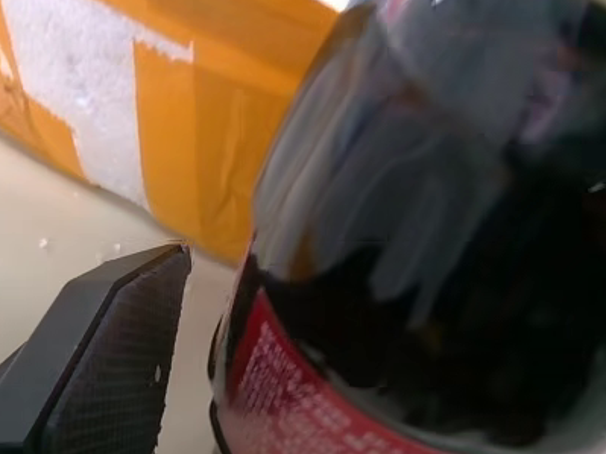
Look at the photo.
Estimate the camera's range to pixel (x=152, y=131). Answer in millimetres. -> 155 millimetres
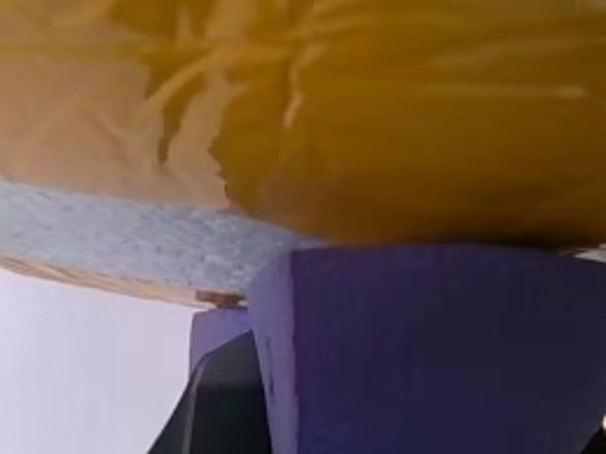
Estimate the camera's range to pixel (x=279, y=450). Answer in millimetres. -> 63 millimetres
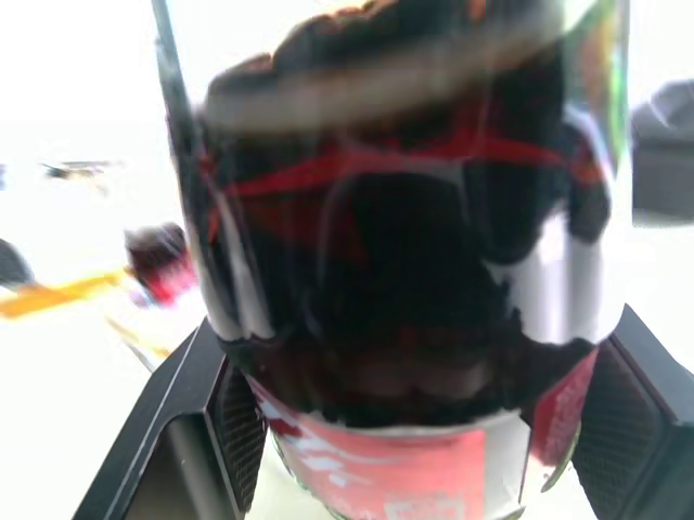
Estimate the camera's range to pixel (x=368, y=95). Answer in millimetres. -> 49 millimetres
